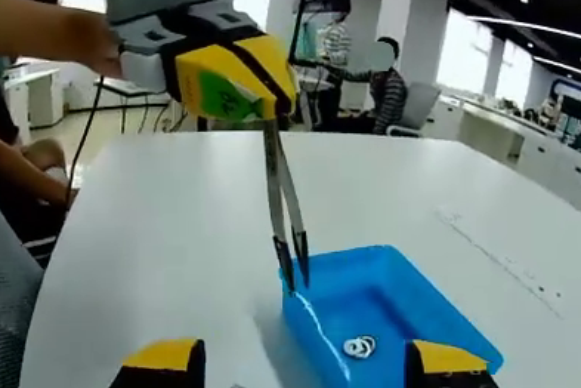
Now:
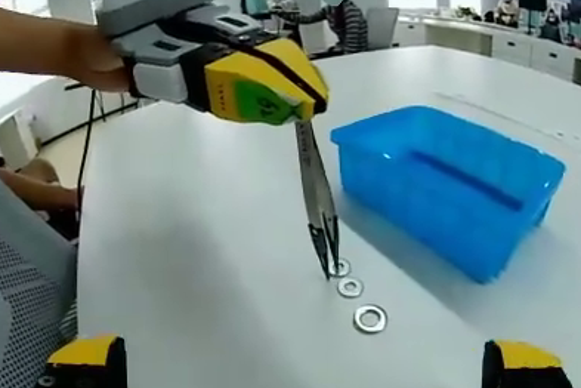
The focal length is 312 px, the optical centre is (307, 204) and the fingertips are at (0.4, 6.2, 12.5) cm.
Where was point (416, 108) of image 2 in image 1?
[383, 249]
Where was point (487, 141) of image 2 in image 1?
[437, 304]
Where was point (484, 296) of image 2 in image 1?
out of view
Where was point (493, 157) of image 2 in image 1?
[437, 320]
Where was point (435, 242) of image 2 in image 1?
out of view
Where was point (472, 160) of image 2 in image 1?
[419, 316]
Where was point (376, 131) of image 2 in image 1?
[338, 267]
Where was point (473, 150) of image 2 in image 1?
[423, 307]
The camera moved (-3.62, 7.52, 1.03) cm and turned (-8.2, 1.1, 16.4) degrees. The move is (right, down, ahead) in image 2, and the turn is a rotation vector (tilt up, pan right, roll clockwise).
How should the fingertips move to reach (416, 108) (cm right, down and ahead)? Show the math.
Same point in image 1: (383, 249)
Lens distortion: too large to triangulate
Depth ~ 29.7 cm
Right of the camera ~ 11.1 cm
Down from the camera ~ -9.8 cm
From the fingertips = (right, down, depth) - fingertips = (11.1, -9.8, 29.7) - (0.4, 6.2, 12.5) = (10.7, -16.0, 17.2) cm
Is that point where the fingertips would close? no
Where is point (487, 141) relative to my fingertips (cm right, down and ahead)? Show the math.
Same point in image 1: (437, 304)
Lens distortion: too large to triangulate
Depth ~ 24.3 cm
Right of the camera ~ 16.1 cm
Down from the camera ~ -5.6 cm
From the fingertips = (right, down, depth) - fingertips = (16.1, -5.6, 24.3) - (0.4, 6.2, 12.5) = (15.7, -11.8, 11.8) cm
Is that point where the fingertips would close? no
